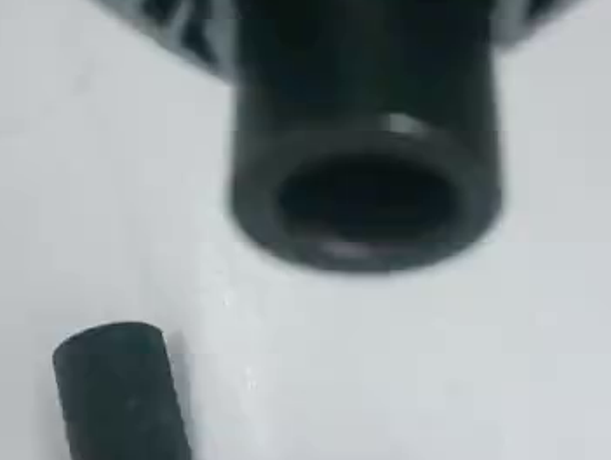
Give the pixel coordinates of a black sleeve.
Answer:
(368, 117)

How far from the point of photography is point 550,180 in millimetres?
276

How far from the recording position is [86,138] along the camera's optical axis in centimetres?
24.5

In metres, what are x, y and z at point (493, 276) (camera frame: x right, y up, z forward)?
(0.067, -0.016, 0.283)

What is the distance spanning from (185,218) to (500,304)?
0.117 metres

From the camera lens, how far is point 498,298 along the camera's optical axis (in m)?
0.286

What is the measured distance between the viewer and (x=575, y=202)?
28.0 centimetres

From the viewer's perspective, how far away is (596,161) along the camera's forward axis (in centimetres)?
27.7

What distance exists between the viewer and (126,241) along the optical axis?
258mm

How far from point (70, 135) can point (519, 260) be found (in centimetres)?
15.9

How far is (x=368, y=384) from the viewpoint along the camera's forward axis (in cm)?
28.8

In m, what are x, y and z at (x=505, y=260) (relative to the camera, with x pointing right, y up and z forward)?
(0.071, -0.011, 0.282)

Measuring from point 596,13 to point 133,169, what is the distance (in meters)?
0.162

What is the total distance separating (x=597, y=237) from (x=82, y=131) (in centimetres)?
18.2

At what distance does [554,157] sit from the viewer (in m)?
0.274
